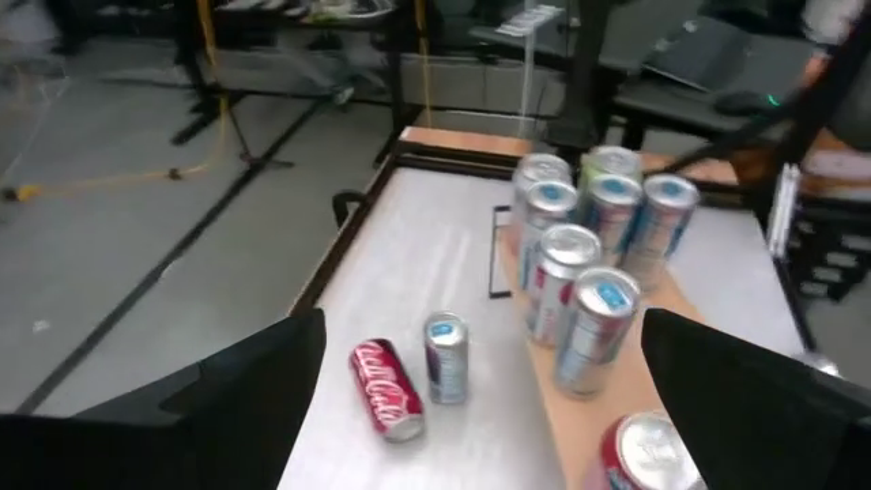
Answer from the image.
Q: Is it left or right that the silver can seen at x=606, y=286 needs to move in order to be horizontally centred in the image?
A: left
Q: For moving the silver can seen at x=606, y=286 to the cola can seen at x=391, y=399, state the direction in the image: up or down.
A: down
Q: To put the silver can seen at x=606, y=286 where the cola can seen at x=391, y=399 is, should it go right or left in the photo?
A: left
